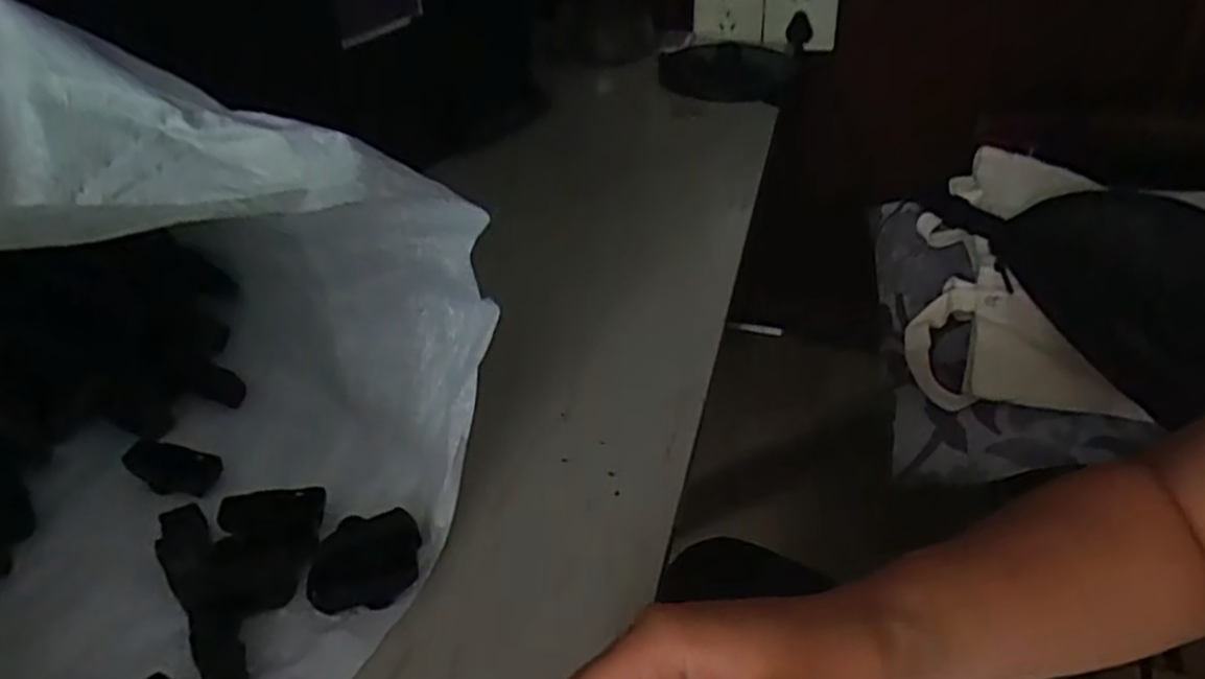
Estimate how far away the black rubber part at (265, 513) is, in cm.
37.4
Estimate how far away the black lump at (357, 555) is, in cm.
35.4
